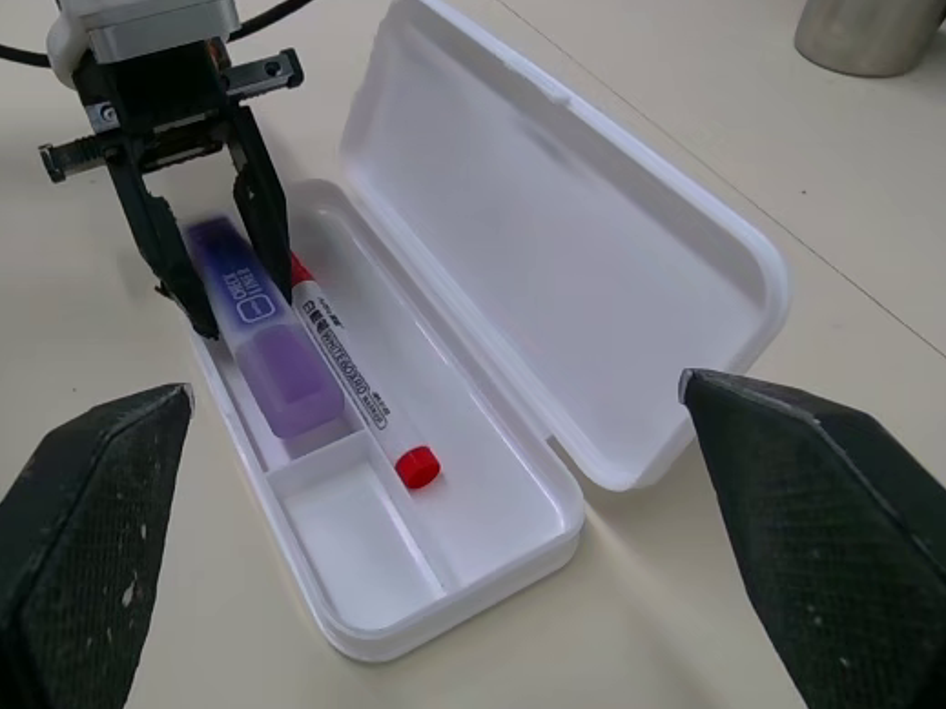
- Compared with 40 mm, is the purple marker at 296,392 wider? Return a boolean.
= false
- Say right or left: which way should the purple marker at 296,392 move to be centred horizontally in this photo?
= right
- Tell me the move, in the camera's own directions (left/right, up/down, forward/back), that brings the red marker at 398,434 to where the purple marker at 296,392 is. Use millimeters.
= left 33; up 14; forward 0
